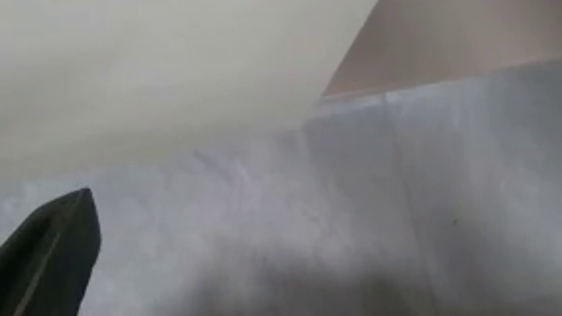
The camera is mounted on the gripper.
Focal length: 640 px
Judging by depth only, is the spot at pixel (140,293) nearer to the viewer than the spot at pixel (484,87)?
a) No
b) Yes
b
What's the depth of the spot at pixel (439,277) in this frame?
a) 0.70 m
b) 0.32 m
a
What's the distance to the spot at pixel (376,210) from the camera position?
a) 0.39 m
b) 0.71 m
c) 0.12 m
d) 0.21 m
b
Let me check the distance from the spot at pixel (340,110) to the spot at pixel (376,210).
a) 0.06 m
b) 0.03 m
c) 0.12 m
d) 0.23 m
c
